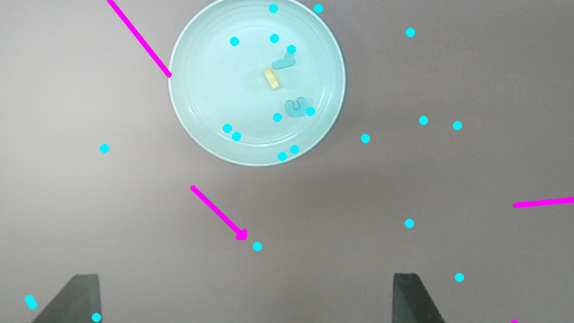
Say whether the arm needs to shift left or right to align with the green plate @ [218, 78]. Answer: From what I can see, left.
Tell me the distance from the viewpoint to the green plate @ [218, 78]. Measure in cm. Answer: Close to 57.4 centimetres.
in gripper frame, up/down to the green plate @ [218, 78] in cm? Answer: 4.8 centimetres up in the tool frame.
